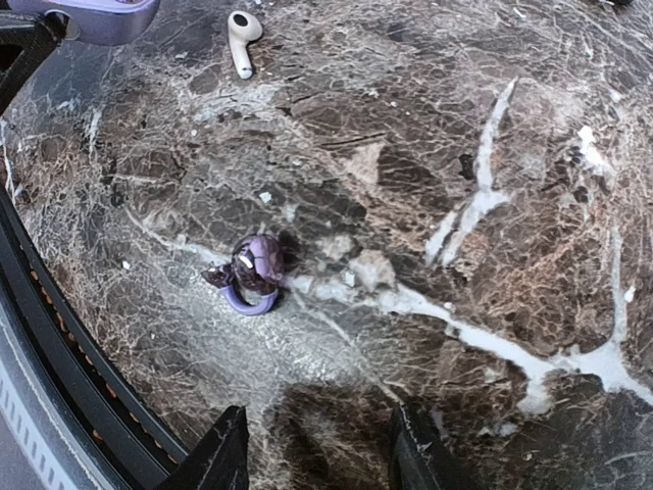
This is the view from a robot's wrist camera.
[request] Give me the range from the camera to point (504, 168).
(A) 6.0 cm
(B) 2.2 cm
(C) 3.7 cm
(D) 9.8 cm
[reply] (D)
[request] Depth check: is point (134, 43) in front of point (262, 303) from the camera's point of view?
(A) Yes
(B) No
[reply] (B)
[request] Is the distance from the camera to point (238, 478) smaller than the distance from the camera to point (403, 315)?
(A) No
(B) Yes
[reply] (B)
[request] How far is point (467, 204) from me, looking through this camera?
(A) 10.0 cm
(B) 15.3 cm
[reply] (A)
[request] Estimate how far from the lens point (463, 225) is.
(A) 9.9 cm
(B) 6.5 cm
[reply] (A)
